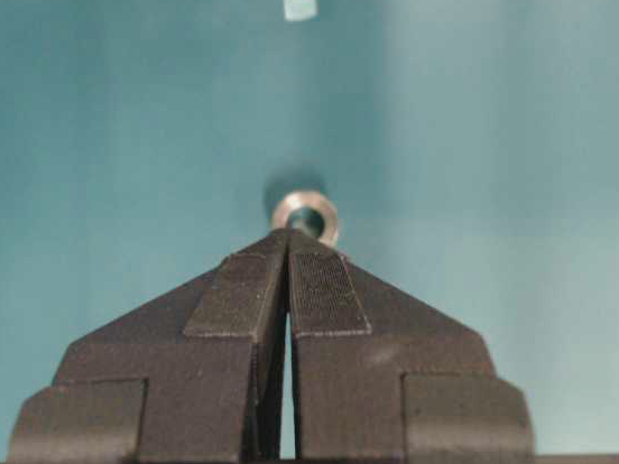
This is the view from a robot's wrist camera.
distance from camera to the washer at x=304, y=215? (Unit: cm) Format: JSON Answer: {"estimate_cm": 26.5}
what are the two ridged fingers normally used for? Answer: gripping and picking things up
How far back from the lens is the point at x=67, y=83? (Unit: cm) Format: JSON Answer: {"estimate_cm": 25.8}
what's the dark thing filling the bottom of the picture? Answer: it's a two-fingered gripper with dark, tapered fingers.
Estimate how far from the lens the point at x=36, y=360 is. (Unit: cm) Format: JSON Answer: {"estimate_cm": 26.8}
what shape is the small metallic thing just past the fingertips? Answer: it's a round ring with a hole in the middle.
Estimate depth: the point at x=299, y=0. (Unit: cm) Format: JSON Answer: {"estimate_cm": 25.7}
